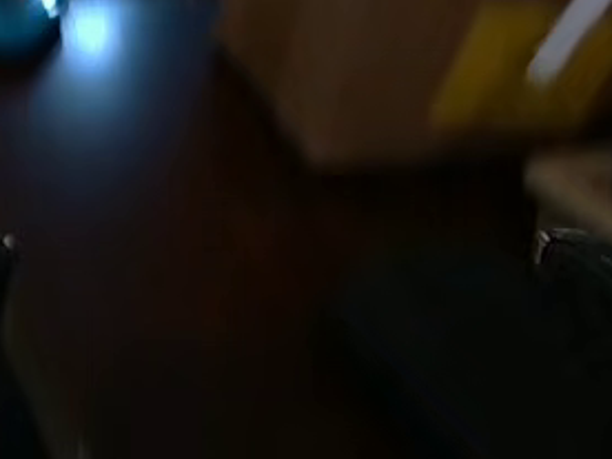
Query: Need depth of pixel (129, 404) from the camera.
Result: ~31.5 cm
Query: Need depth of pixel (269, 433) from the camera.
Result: ~32.2 cm
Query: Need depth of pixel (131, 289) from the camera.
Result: ~35.5 cm
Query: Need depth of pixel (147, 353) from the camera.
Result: ~33.3 cm
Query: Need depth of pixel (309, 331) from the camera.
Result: ~36.5 cm
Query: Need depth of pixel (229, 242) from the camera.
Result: ~38.9 cm
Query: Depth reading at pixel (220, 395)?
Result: ~32.8 cm
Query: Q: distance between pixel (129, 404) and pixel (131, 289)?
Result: ~5.5 cm
